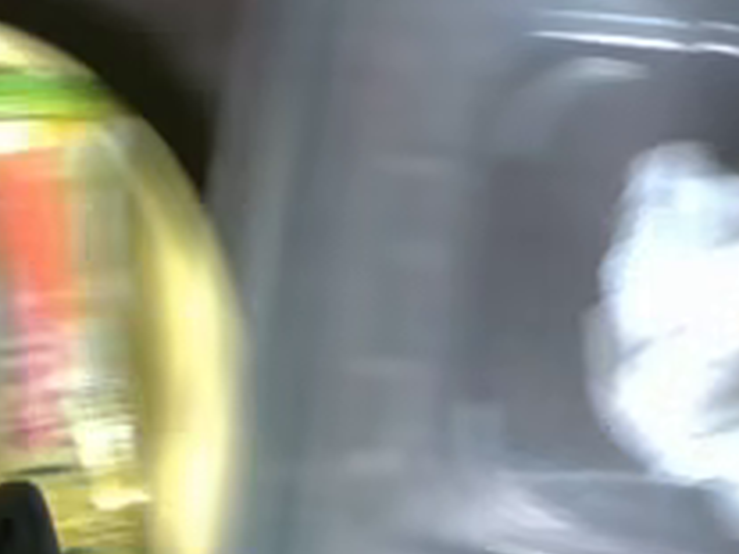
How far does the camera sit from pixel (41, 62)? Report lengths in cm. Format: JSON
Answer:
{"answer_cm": 25.9}
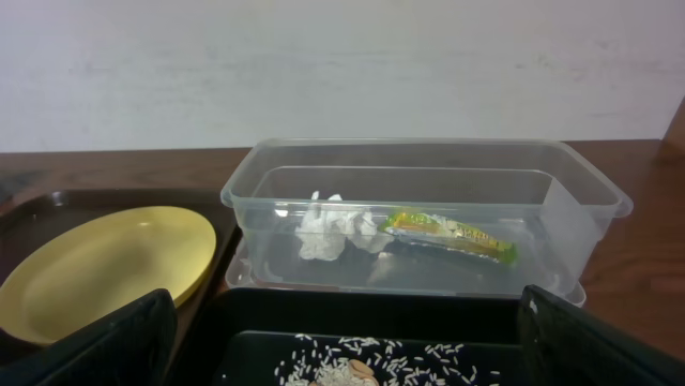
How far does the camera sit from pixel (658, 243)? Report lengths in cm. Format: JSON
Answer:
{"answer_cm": 36.7}
